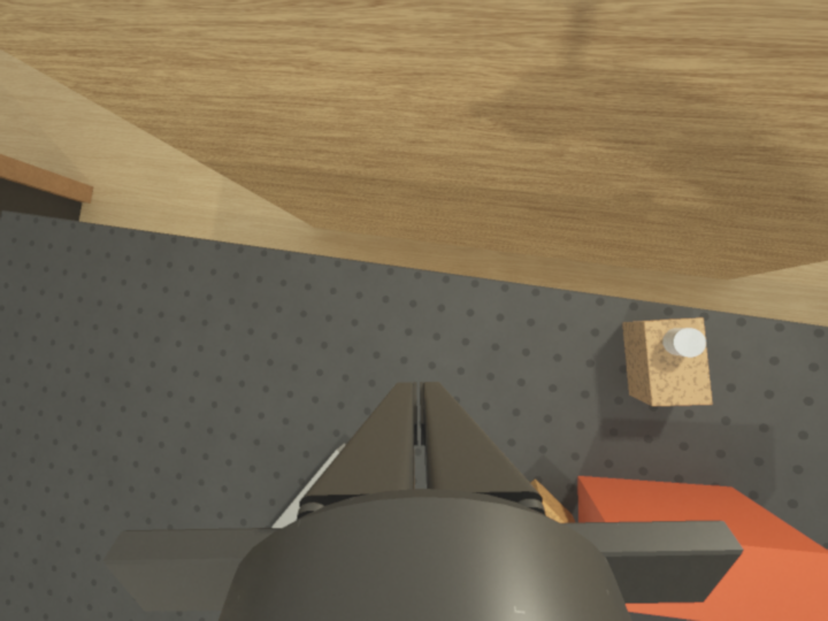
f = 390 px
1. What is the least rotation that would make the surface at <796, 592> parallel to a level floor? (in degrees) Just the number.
0
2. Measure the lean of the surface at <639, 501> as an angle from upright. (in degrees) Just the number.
0
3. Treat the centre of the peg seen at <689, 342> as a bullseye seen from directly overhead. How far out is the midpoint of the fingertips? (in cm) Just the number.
17.4
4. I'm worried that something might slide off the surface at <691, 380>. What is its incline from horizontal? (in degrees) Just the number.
0
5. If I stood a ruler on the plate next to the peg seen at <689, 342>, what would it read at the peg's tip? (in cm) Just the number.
2.0
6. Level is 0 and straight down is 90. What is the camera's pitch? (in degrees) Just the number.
79
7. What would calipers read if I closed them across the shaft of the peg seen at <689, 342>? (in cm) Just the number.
2.2
